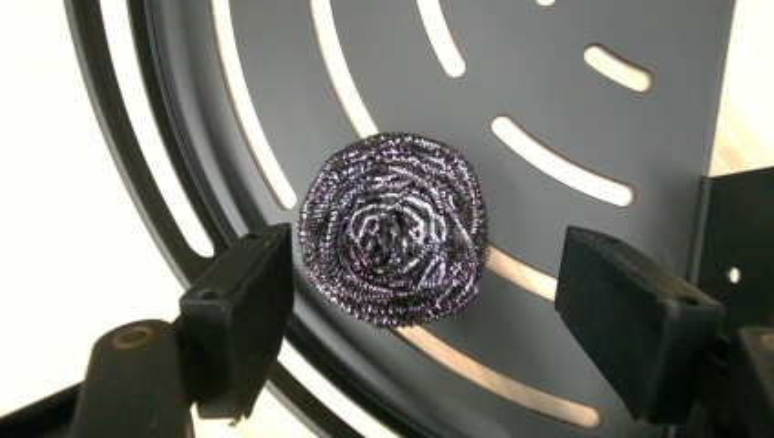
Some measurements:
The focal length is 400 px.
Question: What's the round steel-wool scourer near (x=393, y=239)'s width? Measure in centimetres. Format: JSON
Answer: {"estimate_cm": 6}

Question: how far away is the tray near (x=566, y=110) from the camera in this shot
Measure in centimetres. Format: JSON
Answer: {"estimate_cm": 14}

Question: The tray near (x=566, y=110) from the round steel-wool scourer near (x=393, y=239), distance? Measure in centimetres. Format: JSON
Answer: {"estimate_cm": 8}

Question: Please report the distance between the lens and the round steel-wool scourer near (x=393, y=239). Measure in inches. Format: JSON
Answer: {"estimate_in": 4}

